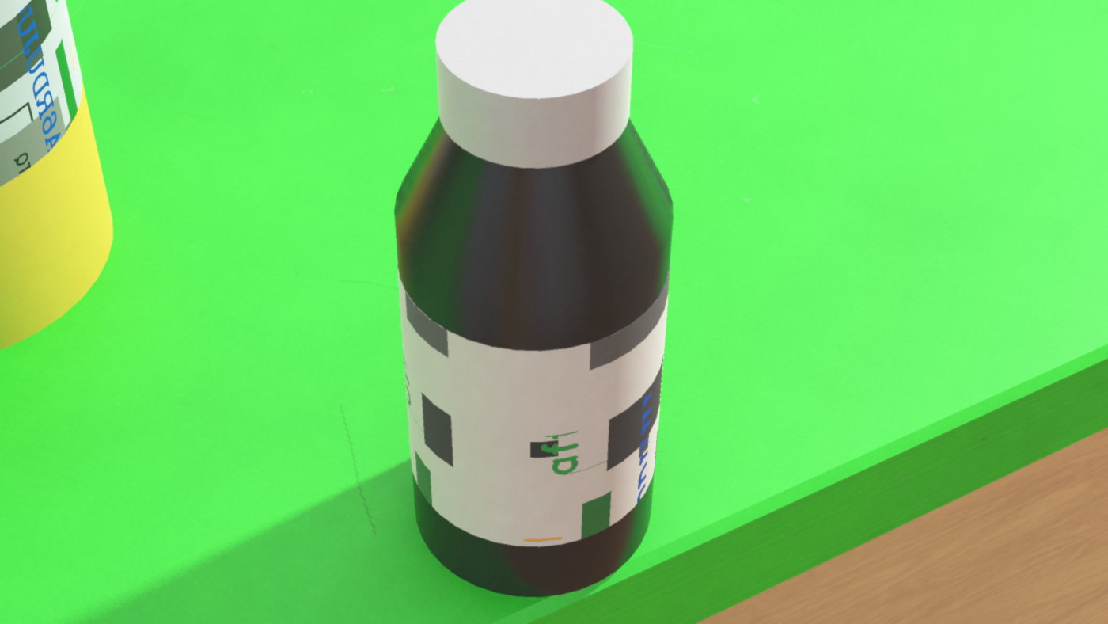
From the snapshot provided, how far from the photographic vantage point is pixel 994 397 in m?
0.361

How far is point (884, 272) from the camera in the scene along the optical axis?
1.273 feet

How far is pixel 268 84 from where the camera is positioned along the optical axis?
0.437 m

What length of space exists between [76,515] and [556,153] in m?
0.134

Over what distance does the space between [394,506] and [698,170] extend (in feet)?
0.404

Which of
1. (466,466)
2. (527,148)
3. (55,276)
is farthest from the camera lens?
(55,276)

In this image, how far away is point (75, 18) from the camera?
0.457 metres

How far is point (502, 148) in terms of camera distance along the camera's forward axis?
0.261m

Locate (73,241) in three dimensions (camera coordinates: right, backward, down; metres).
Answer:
(-0.102, -0.370, -0.015)

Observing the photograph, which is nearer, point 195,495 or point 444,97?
point 444,97

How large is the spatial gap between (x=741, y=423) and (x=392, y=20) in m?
0.165

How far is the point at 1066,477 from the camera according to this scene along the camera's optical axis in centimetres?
158.0

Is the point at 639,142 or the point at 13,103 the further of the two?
the point at 13,103

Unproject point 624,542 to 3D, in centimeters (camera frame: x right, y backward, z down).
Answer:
(1.3, -32.3, 4.3)

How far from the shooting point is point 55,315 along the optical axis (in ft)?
1.226

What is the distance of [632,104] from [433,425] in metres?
0.155

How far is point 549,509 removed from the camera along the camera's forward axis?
0.305 metres
